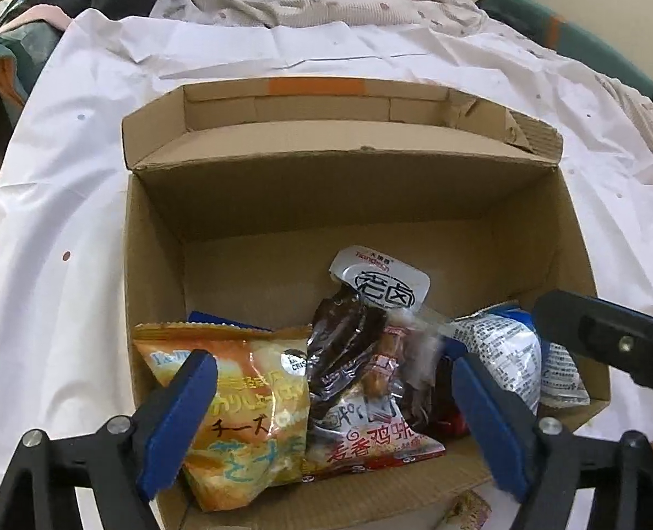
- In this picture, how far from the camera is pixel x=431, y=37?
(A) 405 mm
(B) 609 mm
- (B) 609 mm
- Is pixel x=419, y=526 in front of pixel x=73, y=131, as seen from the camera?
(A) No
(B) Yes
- (B) Yes
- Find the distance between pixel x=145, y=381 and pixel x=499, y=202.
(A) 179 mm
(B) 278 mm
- (B) 278 mm
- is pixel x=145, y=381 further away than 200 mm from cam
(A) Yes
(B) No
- (B) No
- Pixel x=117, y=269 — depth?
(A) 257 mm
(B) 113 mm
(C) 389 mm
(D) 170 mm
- (A) 257 mm
